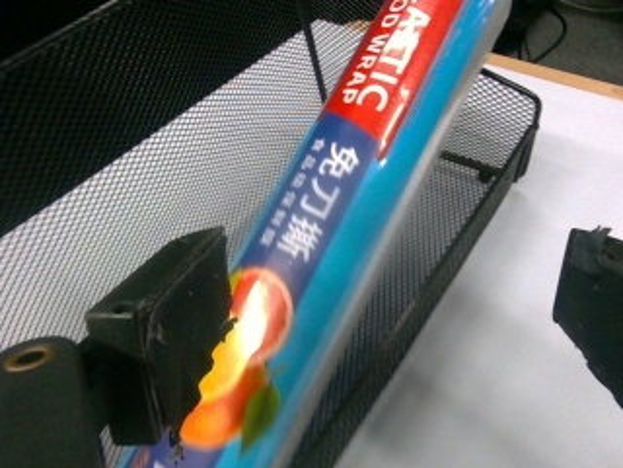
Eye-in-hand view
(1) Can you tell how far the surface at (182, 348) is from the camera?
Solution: It's 0.077m away.
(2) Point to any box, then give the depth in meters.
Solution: (347, 217), 0.165m
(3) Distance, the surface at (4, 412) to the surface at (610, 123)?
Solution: Roughly 0.373m.
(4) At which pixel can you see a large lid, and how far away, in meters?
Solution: I can't tell, because I don't see any large lid.
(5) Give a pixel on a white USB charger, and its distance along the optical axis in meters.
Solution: I can't spot any white USB charger.
